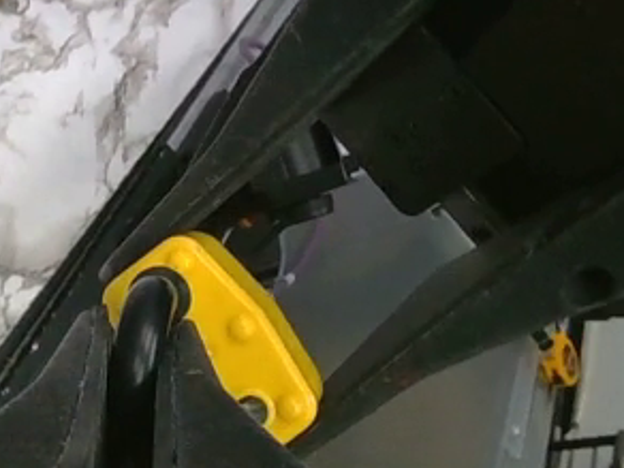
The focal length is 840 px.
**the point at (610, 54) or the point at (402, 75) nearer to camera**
the point at (610, 54)

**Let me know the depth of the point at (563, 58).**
approximately 6.9 inches

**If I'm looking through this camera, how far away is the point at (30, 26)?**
approximately 22.5 inches

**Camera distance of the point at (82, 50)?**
approximately 23.8 inches

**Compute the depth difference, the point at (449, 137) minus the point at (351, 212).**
approximately -24.3 inches

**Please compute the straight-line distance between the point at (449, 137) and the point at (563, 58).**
approximately 1.4 inches

